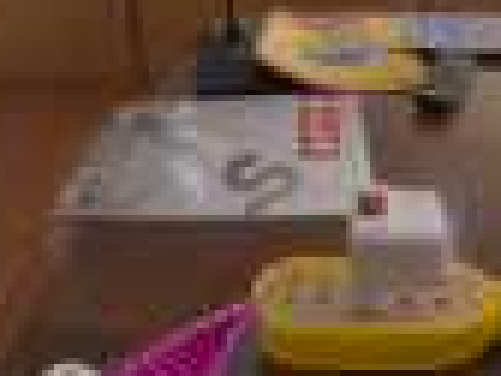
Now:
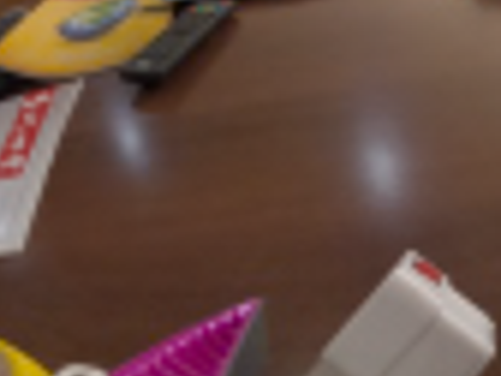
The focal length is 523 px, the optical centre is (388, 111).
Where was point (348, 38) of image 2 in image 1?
out of view
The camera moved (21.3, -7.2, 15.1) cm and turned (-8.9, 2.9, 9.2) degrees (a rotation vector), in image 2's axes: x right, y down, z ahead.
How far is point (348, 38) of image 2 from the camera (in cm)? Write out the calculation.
Match in image 1: out of view, so can't triangulate
Estimated depth ≈ 44.3 cm
